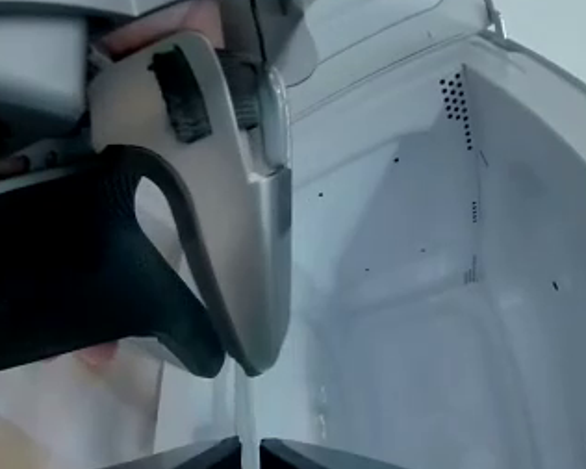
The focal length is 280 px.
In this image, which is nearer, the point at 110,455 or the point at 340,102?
the point at 110,455

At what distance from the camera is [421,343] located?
0.300 meters

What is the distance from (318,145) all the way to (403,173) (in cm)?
7.1

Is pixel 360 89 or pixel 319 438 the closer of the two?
pixel 360 89

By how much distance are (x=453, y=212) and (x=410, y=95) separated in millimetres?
120

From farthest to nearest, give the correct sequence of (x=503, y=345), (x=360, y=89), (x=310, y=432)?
(x=503, y=345), (x=310, y=432), (x=360, y=89)

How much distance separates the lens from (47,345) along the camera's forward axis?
67 millimetres

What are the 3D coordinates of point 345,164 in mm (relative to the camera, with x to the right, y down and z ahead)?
(37, -49, 200)

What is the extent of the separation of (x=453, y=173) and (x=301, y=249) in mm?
141

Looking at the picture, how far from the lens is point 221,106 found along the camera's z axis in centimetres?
7.4

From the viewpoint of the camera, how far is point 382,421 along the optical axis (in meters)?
0.263

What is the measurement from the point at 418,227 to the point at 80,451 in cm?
30.0

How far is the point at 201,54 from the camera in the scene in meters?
0.071

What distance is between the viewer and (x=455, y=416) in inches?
9.13

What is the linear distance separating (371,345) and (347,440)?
122mm

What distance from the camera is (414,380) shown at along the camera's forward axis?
0.277m

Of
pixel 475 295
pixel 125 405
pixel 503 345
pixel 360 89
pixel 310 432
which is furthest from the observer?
pixel 475 295

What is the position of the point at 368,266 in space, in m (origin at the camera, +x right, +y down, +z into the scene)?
(0.082, 0.033, 0.306)

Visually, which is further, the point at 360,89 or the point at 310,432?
the point at 310,432

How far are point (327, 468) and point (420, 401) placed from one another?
0.272 meters

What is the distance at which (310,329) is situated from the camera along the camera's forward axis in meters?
0.261

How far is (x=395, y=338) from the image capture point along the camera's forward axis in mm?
319

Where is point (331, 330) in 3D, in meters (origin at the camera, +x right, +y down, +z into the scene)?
(0.044, 0.106, 0.301)
